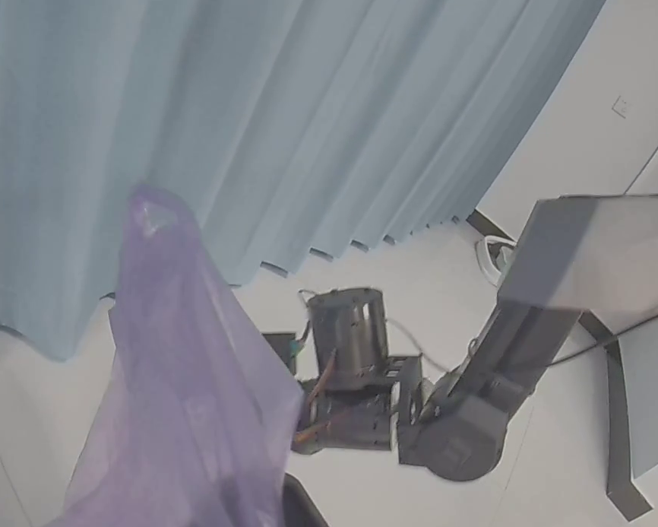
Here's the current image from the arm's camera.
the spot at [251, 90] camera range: 18 inches
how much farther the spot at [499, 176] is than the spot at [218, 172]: 56 inches
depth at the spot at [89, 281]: 19 inches
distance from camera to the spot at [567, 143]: 69 inches
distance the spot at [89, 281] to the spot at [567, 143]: 80 inches
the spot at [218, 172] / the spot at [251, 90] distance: 5 inches
